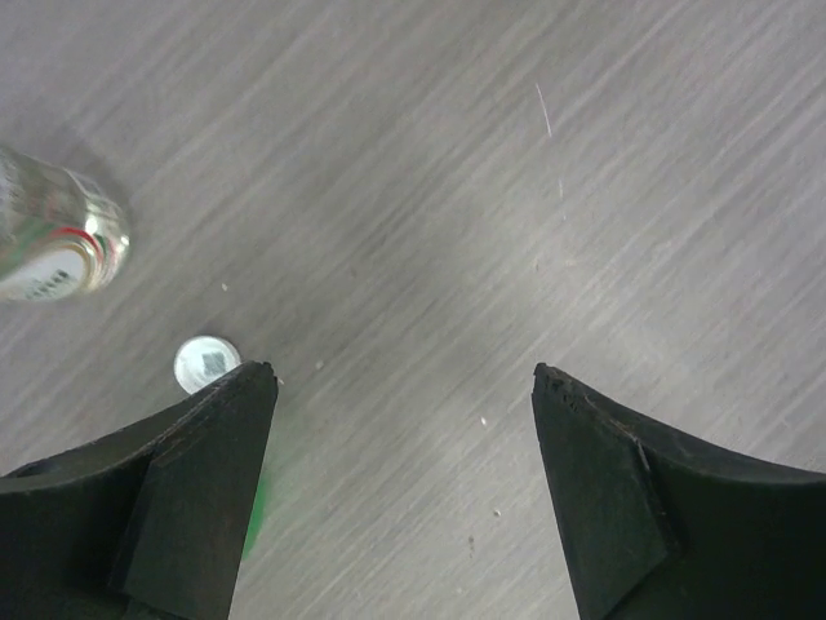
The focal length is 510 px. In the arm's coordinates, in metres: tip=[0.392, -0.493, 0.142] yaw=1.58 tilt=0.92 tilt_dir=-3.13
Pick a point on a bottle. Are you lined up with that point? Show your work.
Bottle: at (65, 233)
Where the gripper would land if lowered straight down: (405, 357)
Gap right in the picture ≈ -0.139 m
Gap up in the picture ≈ 0.053 m
Picture right, in the arm's axes = (cos(yaw), sin(yaw)) = (cos(1.58), sin(1.58)) = (-0.009, 1.000)
Picture up, in the arm's axes = (-sin(yaw), cos(yaw)) = (-1.000, -0.009)
Move = gap right · picture right + gap up · picture up = -0.139 · (-0.009, 1.000) + 0.053 · (-1.000, -0.009) = (-0.052, -0.139) m
Target = tip + move = (0.392, -0.493) + (-0.052, -0.139) = (0.340, -0.632) m
Length of the move = √((-0.052)² + (-0.139)²) = 0.148 m
Lined up (within 0.02 m)? 0.148 ≥ 0.02, so no
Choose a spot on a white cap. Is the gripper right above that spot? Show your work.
White cap: at (204, 358)
Where the gripper would land if lowered straight down: (405, 357)
Gap right in the picture ≈ -0.104 m
Gap up in the picture ≈ 0.000 m
Picture right, in the arm's axes = (cos(yaw), sin(yaw)) = (cos(1.58), sin(1.58)) = (-0.009, 1.000)
Picture up, in the arm's axes = (-sin(yaw), cos(yaw)) = (-1.000, -0.009)
Move = gap right · picture right + gap up · picture up = -0.104 · (-0.009, 1.000) + 0.000 · (-1.000, -0.009) = (0.001, -0.104) m
Target = tip + move = (0.392, -0.493) + (0.001, -0.104) = (0.393, -0.597) m
Length of the move = √(0.001² + (-0.104)²) = 0.104 m
Lined up (within 0.02 m)? 0.104 ≥ 0.02, so no
